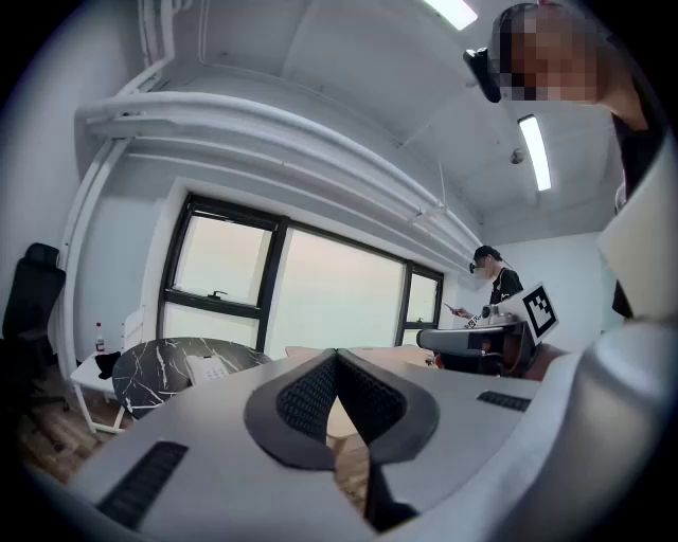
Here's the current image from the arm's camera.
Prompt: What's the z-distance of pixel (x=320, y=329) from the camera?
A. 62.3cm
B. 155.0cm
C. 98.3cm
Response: B. 155.0cm

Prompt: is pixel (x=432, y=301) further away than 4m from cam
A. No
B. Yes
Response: A. No

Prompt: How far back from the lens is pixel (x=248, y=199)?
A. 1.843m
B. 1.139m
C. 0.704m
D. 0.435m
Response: B. 1.139m

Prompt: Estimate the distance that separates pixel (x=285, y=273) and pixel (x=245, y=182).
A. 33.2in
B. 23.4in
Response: A. 33.2in

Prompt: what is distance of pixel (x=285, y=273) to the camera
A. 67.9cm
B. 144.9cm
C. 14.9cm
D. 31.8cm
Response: B. 144.9cm

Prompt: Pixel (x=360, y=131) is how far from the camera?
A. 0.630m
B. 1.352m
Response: B. 1.352m

